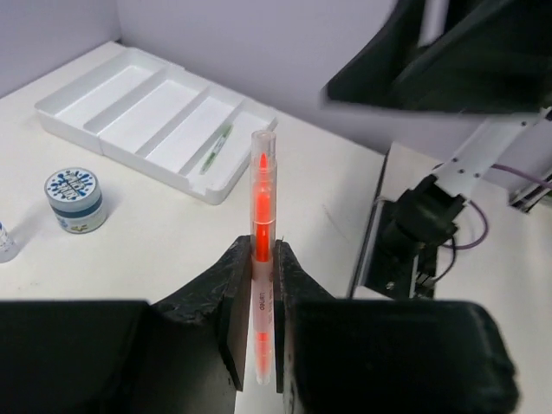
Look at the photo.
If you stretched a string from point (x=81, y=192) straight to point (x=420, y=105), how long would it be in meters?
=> Close to 0.429 m.
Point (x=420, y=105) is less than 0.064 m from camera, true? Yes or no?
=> No
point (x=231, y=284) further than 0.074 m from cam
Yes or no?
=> Yes
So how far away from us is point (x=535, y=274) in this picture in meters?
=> Depth: 0.612 m.
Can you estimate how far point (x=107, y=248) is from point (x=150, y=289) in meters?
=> About 0.089 m, straight-line.
